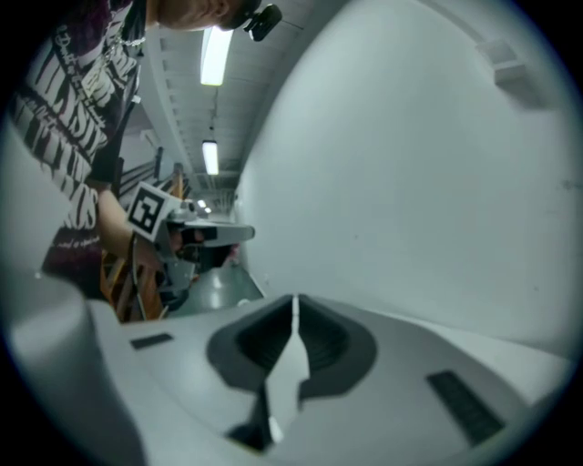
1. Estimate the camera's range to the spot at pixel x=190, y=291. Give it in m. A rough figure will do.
1.99m
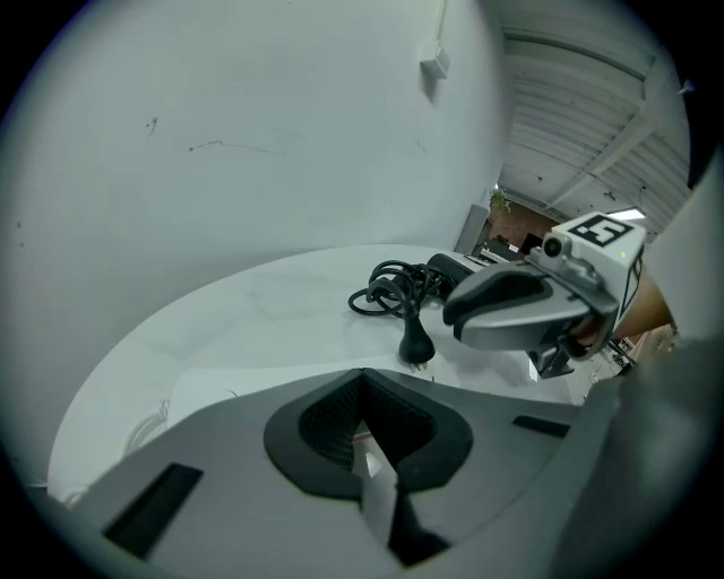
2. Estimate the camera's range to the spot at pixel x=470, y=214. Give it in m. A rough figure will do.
1.08m
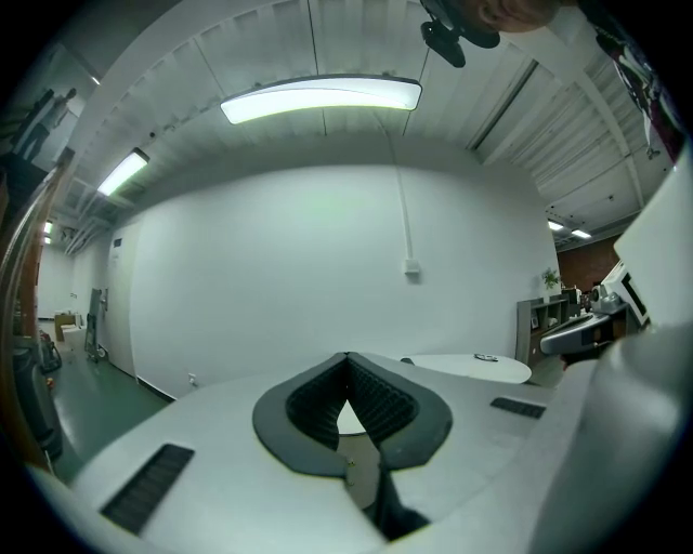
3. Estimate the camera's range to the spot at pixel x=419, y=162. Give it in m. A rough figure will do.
1.16m
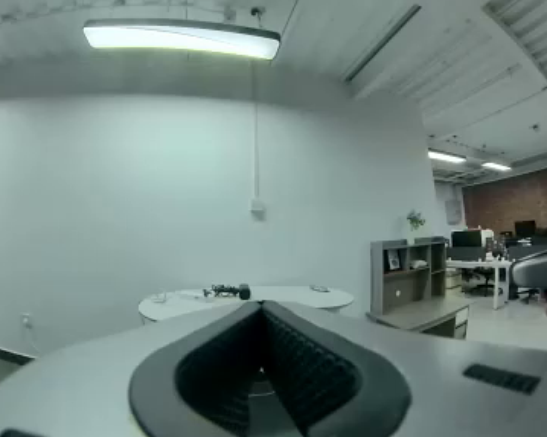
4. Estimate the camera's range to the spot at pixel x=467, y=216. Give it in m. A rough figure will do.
5.46m
